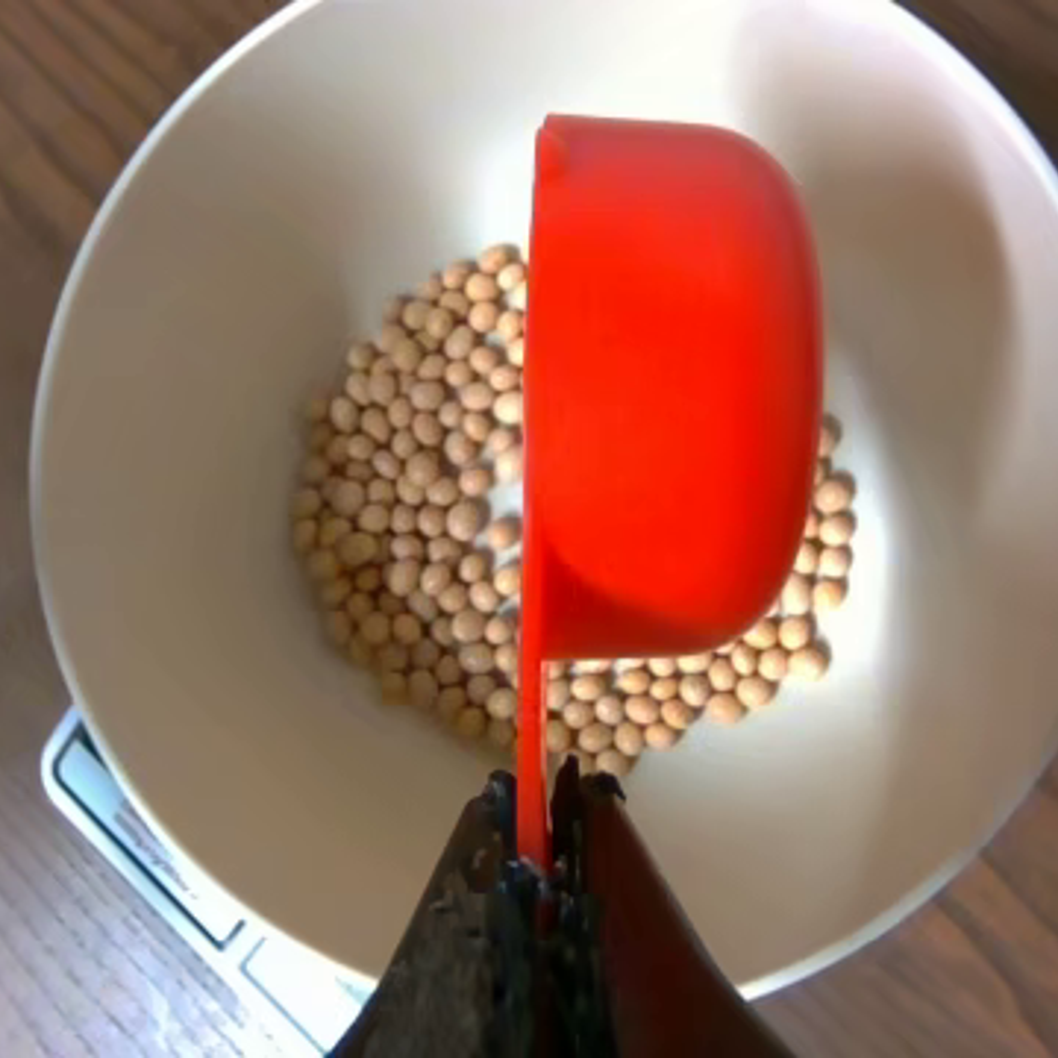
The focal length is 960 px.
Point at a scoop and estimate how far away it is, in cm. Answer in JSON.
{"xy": [677, 327], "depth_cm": 9.2}
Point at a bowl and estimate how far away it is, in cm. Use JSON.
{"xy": [330, 166], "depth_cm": 18.1}
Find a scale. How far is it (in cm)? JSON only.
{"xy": [304, 1003], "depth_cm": 23.6}
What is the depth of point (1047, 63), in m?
0.228
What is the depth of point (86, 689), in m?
0.157
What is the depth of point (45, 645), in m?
0.276
